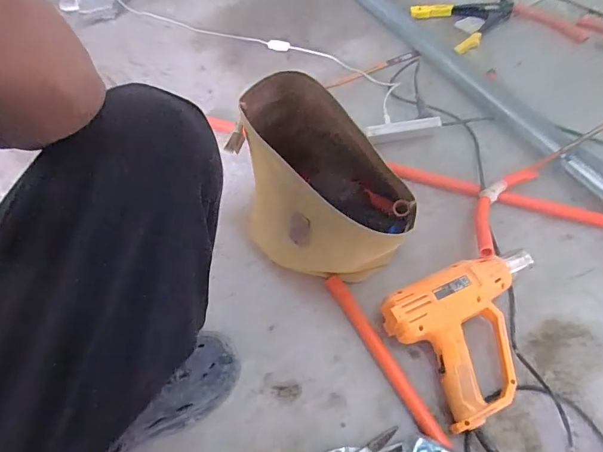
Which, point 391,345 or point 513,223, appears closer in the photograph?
point 391,345

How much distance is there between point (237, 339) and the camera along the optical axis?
611 millimetres

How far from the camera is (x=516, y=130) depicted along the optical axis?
33.24 inches

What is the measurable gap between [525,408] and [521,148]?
0.502 meters

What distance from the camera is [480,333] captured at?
597 mm

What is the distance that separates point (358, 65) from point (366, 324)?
28.68 inches

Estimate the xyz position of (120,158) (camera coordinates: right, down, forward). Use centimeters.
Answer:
(-12.9, -4.8, 29.6)

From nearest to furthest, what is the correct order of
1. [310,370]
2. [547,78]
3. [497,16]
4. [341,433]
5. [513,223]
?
[341,433] → [310,370] → [513,223] → [547,78] → [497,16]

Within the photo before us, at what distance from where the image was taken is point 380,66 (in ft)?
3.453

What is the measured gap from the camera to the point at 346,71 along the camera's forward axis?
1.023 m

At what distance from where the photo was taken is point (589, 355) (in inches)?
22.80

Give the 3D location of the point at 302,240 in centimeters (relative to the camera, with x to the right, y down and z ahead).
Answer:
(0.2, 1.9, 54.8)

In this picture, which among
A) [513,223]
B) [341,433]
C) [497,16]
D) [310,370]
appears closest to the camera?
[341,433]

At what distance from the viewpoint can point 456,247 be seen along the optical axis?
2.291 feet

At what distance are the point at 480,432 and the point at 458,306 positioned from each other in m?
0.154

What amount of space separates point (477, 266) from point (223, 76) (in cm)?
77.2

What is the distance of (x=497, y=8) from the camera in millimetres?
1135

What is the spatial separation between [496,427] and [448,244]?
0.284m

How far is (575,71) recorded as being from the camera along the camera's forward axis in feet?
3.375

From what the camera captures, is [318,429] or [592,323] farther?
[592,323]

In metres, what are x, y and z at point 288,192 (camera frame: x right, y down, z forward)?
(-0.016, -0.040, 0.497)

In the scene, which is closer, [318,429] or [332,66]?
[318,429]

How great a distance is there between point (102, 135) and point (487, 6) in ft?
3.927
